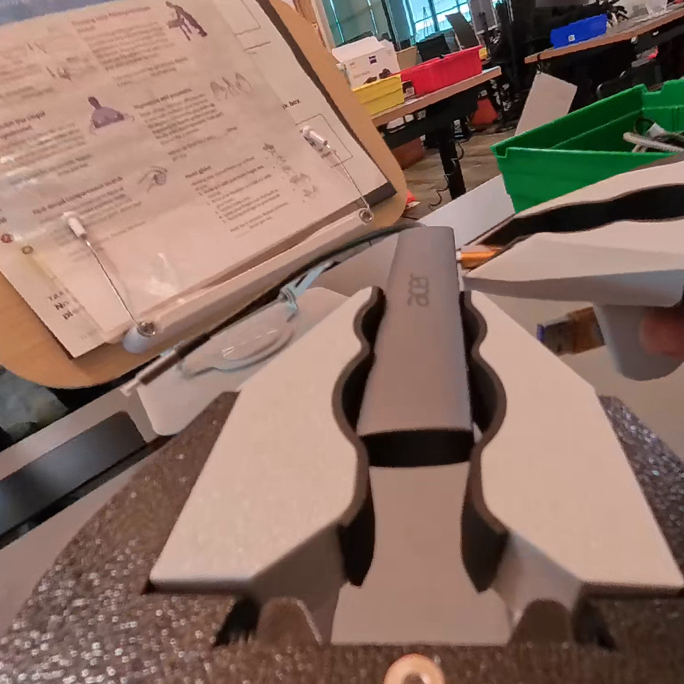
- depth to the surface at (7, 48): 38 centimetres.
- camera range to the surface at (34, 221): 36 centimetres.
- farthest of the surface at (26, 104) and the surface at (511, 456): The surface at (26, 104).
